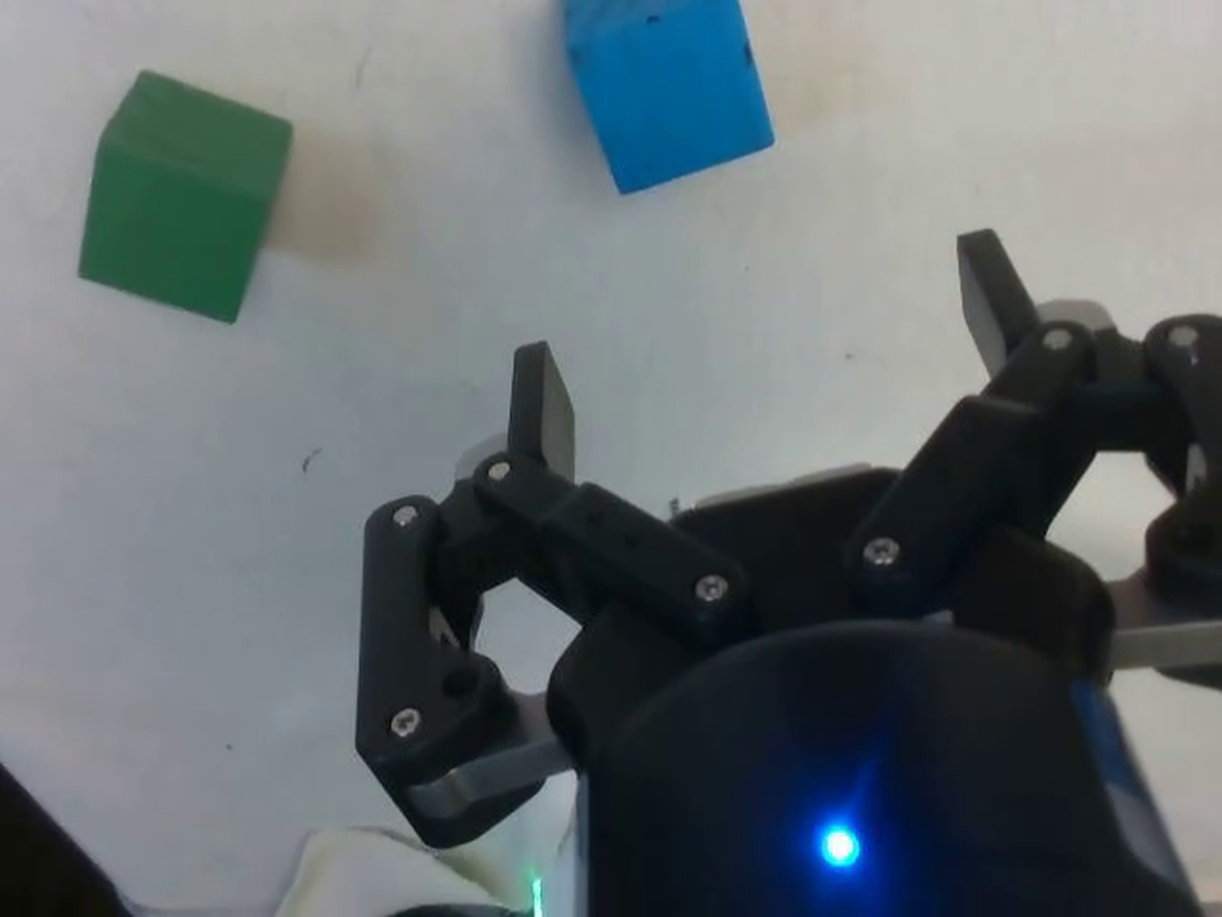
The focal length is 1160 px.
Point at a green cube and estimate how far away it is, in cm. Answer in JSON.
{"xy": [188, 195], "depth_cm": 34.9}
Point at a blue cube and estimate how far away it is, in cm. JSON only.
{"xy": [671, 79], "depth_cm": 32.8}
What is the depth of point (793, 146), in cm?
39.8
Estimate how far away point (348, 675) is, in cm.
58.4
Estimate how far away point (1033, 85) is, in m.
0.387
